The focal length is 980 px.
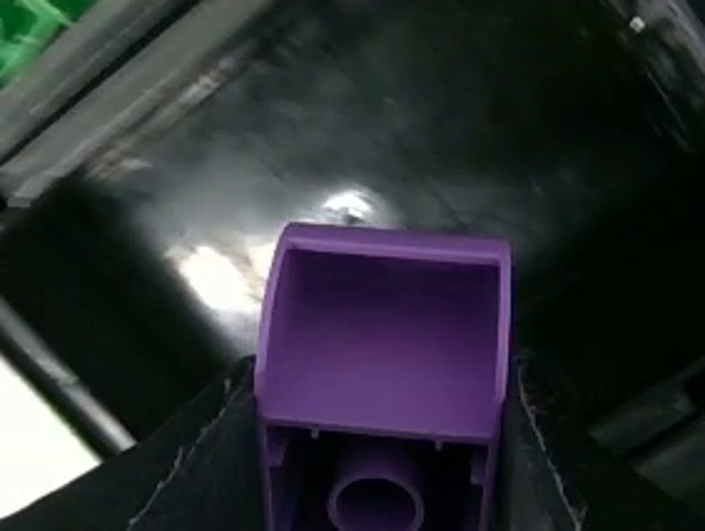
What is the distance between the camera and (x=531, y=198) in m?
0.259

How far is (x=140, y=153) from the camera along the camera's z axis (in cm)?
26.6

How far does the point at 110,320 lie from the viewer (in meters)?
0.265

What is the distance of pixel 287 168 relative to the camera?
0.865ft

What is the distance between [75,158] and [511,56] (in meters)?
0.117

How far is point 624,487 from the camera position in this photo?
0.304ft

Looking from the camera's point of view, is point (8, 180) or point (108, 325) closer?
point (8, 180)

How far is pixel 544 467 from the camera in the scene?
98mm

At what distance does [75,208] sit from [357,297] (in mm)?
150

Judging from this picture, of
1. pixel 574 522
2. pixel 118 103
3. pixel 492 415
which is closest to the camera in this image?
pixel 574 522

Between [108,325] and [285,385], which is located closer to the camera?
[285,385]

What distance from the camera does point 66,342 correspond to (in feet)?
0.808

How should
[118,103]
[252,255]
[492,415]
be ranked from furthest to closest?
[252,255]
[118,103]
[492,415]

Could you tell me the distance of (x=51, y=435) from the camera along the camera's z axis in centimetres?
29.4

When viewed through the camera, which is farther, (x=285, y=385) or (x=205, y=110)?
(x=205, y=110)

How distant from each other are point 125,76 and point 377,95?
9.0cm

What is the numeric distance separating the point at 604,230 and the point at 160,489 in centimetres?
18.8

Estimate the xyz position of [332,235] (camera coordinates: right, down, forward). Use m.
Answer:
(-0.003, -0.004, 0.141)

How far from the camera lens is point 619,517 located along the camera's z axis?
0.085 metres

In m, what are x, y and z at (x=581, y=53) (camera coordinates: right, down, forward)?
(0.059, -0.054, 0.247)

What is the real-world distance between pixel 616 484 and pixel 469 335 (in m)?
0.048

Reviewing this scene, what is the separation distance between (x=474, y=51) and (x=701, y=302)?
0.088 m

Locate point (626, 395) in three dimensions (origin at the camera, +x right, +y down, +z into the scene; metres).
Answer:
(0.056, 0.026, 0.196)
